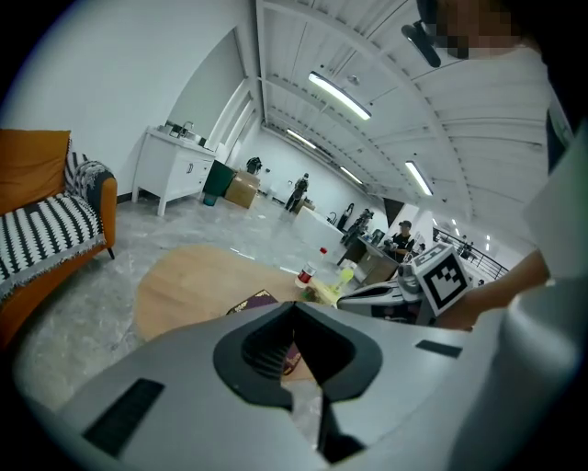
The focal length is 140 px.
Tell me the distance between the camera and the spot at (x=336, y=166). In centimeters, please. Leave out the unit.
504.9

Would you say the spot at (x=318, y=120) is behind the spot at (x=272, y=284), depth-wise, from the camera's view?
yes

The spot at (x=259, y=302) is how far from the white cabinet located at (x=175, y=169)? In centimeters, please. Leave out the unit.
150.0

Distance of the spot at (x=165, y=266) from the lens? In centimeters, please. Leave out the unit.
34.7

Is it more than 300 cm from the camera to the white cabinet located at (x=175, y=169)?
no

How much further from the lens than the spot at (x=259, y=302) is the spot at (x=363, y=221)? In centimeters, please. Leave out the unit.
417.0

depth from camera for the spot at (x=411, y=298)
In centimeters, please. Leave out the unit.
13.9

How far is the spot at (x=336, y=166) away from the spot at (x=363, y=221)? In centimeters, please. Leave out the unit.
239.1

